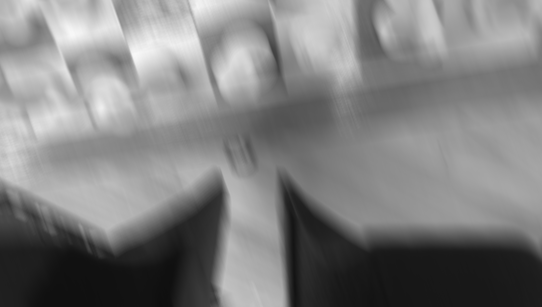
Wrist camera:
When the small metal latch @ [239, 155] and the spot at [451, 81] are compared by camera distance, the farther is the small metal latch @ [239, 155].
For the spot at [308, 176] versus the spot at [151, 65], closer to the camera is the spot at [151, 65].
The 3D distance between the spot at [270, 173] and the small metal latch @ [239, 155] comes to 2 centimeters.
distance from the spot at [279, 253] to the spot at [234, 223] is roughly 4 centimeters
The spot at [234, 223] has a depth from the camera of 19 centimeters.
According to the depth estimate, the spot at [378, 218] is 18 centimeters from the camera.
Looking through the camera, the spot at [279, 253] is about 20 centimeters away.
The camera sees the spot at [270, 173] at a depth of 17 centimeters.
